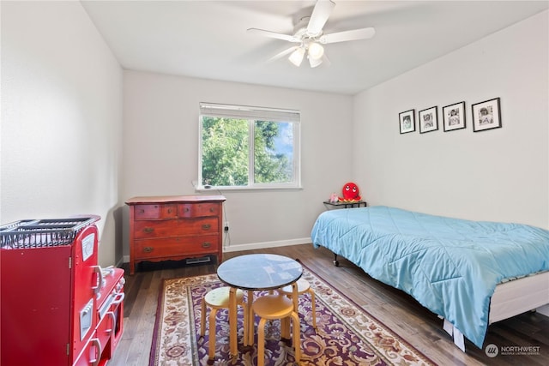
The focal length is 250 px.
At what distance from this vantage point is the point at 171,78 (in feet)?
10.7

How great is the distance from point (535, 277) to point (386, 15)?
2.16 metres

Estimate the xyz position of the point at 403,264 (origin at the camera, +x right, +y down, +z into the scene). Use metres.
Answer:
(0.99, 0.62, 1.95)

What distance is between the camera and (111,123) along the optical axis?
2697mm

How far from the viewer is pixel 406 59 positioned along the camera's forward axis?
9.39 ft

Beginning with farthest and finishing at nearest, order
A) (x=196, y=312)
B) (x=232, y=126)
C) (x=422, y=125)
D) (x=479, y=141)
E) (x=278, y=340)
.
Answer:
(x=232, y=126) → (x=422, y=125) → (x=479, y=141) → (x=196, y=312) → (x=278, y=340)

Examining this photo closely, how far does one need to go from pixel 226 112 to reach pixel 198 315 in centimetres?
254

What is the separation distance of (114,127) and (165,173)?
0.77 metres

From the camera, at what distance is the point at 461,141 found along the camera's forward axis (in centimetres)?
264

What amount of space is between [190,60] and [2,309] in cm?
264

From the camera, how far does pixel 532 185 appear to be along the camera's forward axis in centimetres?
211

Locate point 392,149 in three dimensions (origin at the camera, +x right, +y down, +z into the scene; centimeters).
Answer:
(162, -46, 349)

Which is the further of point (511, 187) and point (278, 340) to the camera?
point (511, 187)

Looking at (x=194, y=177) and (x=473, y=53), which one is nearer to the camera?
(x=473, y=53)

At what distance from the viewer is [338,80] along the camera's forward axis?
3.48m

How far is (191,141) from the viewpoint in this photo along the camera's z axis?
3381mm

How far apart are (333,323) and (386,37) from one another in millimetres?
2511

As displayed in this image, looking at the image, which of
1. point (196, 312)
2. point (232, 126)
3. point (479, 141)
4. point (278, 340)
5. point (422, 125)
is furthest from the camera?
point (232, 126)

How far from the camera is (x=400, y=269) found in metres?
1.97

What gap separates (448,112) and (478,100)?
296 millimetres

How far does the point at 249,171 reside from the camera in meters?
3.69

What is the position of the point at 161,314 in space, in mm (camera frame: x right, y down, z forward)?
(-880, 1024, 1986)

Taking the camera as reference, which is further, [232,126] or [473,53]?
[232,126]
